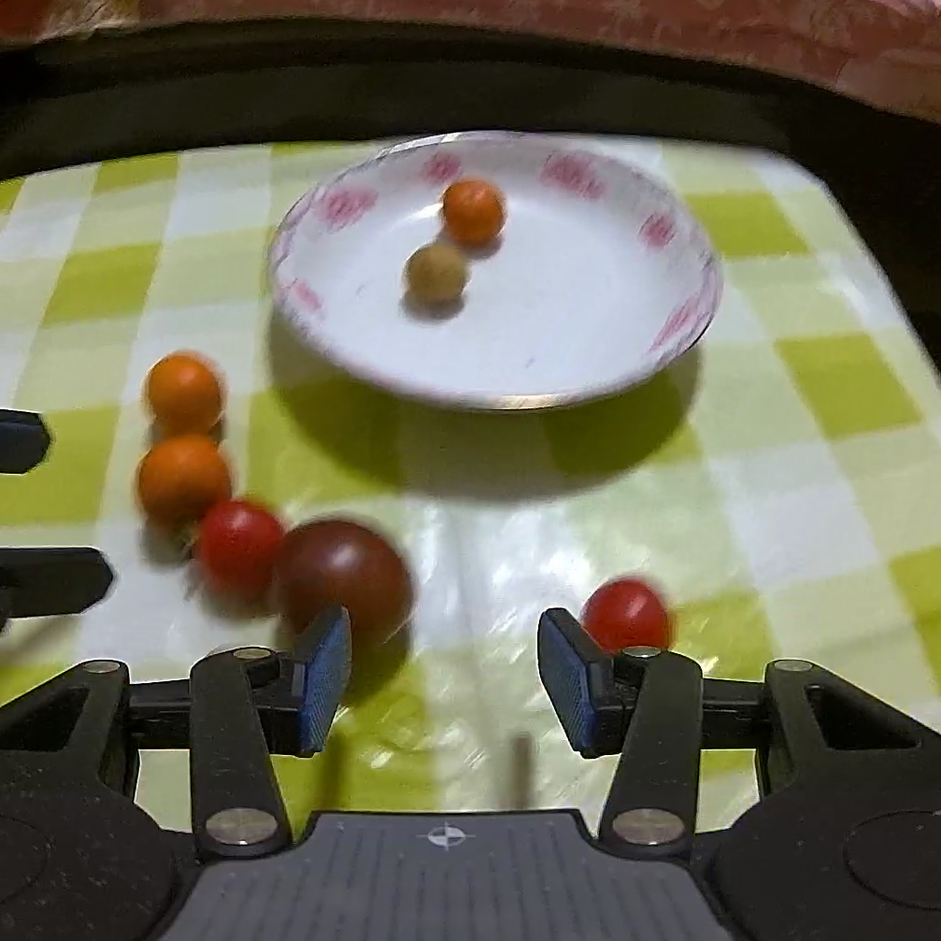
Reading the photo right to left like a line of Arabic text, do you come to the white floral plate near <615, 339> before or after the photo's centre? before
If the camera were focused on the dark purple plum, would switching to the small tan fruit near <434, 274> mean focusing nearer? no
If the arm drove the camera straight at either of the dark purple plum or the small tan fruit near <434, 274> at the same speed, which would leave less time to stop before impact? the dark purple plum
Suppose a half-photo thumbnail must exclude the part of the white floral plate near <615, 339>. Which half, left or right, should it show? left
